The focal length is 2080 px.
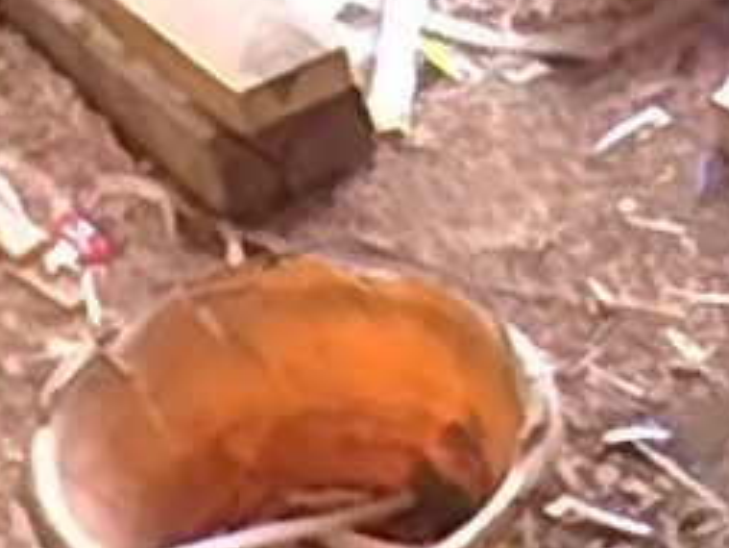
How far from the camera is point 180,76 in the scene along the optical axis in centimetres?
139.3

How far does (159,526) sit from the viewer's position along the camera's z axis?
111.8 cm

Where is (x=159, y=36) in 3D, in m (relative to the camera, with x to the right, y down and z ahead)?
(-0.132, -0.155, 1.411)

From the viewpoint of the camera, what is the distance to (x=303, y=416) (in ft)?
3.844

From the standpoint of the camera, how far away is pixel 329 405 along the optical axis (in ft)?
3.764

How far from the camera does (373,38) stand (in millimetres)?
1503

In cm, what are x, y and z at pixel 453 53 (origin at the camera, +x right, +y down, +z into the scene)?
(6.5, -15.8, 151.0)

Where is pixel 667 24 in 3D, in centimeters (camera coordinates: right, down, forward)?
(21.4, -17.7, 147.5)

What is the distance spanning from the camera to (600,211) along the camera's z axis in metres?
1.354

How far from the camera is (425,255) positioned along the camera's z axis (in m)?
1.384

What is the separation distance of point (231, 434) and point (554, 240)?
29.8 cm

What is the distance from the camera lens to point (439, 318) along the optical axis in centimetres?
109.4

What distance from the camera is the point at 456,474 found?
1.129m

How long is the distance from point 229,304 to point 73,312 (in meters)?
0.262

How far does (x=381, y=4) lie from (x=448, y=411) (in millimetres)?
516
